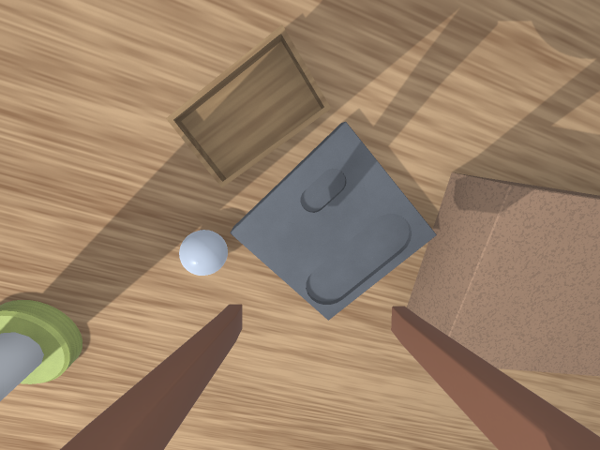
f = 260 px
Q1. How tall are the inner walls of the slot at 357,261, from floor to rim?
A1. 5 millimetres

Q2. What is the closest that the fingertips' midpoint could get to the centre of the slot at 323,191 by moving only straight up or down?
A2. 60 millimetres

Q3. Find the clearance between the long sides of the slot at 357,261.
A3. 44 millimetres

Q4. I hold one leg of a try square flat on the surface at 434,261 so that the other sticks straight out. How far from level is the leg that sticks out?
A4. 0°

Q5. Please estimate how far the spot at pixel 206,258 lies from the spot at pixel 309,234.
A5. 89 millimetres

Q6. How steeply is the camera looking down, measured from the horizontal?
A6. 71°

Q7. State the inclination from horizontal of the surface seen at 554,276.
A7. 0°

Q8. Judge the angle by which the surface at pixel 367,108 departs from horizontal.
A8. 0°

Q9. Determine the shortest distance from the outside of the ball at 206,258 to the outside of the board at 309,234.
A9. 9 millimetres

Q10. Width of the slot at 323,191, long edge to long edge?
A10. 22 millimetres

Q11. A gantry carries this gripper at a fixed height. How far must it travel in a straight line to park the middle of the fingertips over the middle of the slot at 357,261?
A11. 49 millimetres

